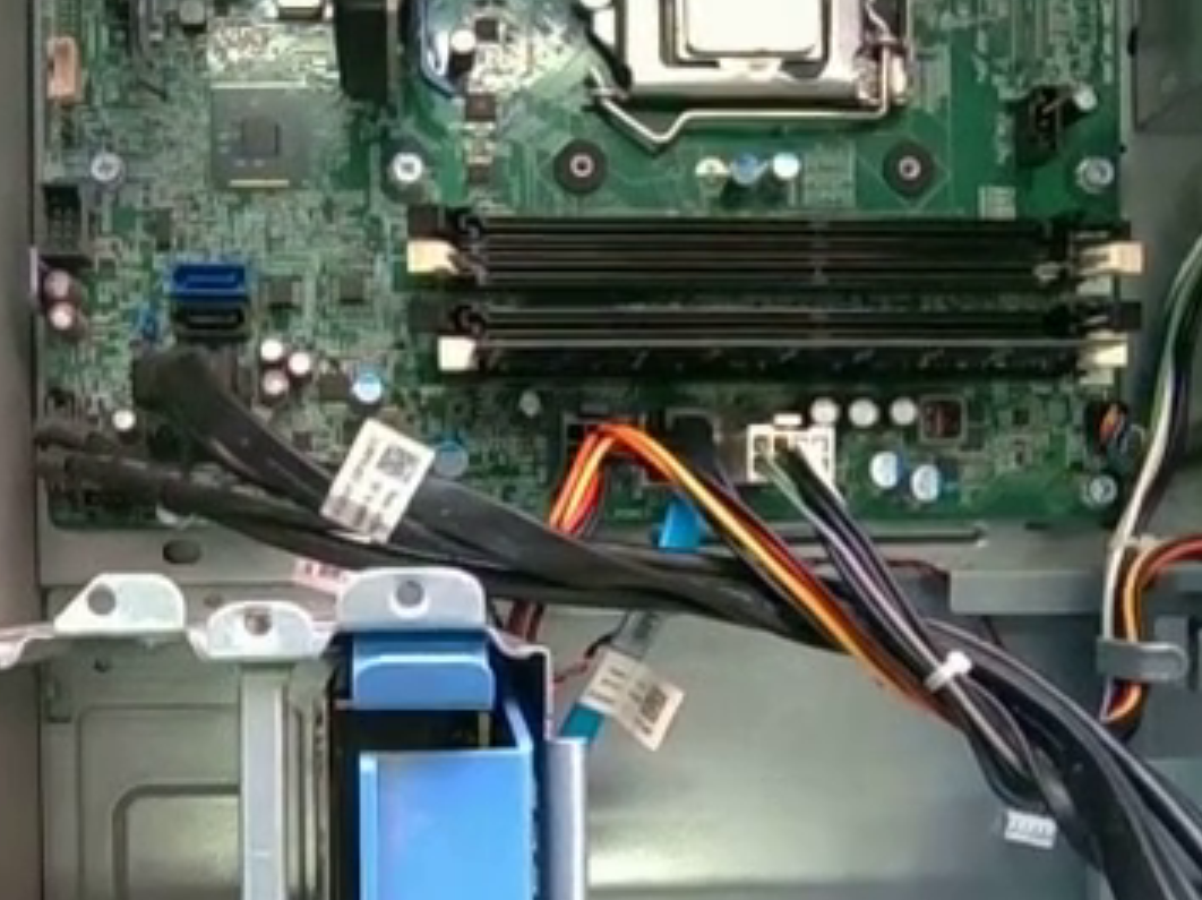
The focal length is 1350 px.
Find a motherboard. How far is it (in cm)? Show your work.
Pixel: (514, 110)
Edge pixels: (39, 149), (1115, 149)
Apparent span = 1115 - 39 = 1076 px
Physical span ≈ 24.3 cm
Distance = focal length × physical span / apparent span = 1350 × 24.3 / 1076 = 30.5 cm
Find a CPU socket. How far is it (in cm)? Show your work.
Pixel: (741, 8)
Edge pixels: (589, 18), (905, 11)
Apparent span = √((905 - 589)² + (18 - 11)²) = 316 px
Physical span ≈ 7.2 cm
Distance = focal length × physical span / apparent span = 1350 × 7.2 / 316 = 30.8 cm
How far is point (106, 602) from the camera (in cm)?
15.9
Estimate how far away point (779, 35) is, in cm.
29.6
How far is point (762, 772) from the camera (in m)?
0.32
